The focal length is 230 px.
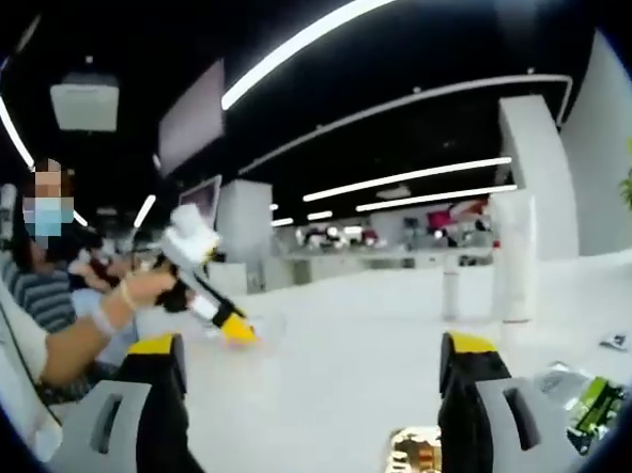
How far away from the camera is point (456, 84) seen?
70.44 inches

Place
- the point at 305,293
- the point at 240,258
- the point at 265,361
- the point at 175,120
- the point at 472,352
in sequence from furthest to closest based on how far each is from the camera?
the point at 240,258
the point at 175,120
the point at 305,293
the point at 265,361
the point at 472,352

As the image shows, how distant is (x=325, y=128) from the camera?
3.056 m

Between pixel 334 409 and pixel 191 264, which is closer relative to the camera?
pixel 334 409

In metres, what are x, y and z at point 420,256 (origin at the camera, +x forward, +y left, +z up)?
(2.298, -1.147, -0.221)

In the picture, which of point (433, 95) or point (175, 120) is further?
point (433, 95)

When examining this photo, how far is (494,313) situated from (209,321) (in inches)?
16.47

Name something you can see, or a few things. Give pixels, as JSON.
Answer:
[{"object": "striped sleeve", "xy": [39, 299]}, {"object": "tall tube", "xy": [512, 255]}, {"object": "green packet", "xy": [594, 405]}]

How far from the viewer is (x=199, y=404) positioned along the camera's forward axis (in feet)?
0.470

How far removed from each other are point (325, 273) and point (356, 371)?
2.934m

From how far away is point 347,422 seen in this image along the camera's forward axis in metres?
0.130

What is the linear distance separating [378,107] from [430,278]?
8.415ft

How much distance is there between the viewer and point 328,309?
492 millimetres

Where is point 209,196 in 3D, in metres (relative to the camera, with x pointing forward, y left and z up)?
(0.775, 0.399, 0.149)

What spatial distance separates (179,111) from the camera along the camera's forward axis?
2.596 ft

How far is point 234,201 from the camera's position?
4635 millimetres

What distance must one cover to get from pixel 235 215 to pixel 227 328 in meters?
4.637

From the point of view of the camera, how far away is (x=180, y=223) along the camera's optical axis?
0.249 metres
